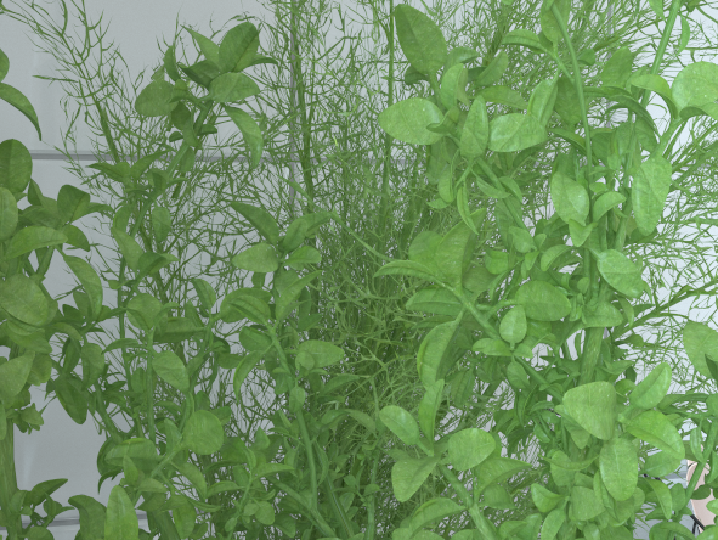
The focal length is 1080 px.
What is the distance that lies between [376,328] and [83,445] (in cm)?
25

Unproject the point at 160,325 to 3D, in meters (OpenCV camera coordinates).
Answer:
(-0.04, 0.01, 0.20)

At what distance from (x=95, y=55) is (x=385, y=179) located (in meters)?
0.27

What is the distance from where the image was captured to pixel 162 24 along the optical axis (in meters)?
0.56

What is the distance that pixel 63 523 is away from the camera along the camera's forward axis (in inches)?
22.6

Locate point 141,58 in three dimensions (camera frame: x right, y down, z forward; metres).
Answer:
(-0.11, -0.11, 0.56)

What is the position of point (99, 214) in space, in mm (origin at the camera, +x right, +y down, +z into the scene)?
(-133, -29, 562)

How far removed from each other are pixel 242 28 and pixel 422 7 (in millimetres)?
395

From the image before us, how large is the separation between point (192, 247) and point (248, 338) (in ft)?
1.24

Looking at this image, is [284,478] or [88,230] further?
[88,230]

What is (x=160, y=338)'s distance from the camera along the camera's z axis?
202 millimetres

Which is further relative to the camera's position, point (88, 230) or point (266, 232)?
point (88, 230)

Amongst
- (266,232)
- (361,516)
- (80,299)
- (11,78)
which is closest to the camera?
(80,299)

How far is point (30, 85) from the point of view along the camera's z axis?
1.80ft

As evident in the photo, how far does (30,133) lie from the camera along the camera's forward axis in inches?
21.7

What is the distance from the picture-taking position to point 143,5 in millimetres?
557

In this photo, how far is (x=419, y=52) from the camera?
0.21 m

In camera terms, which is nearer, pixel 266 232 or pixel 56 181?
pixel 266 232

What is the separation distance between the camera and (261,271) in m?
0.24

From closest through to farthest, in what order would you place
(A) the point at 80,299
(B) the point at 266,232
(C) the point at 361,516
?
(A) the point at 80,299, (B) the point at 266,232, (C) the point at 361,516

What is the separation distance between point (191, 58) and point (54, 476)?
8.8 inches

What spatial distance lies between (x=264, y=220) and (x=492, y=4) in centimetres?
13

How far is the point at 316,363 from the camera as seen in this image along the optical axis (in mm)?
209
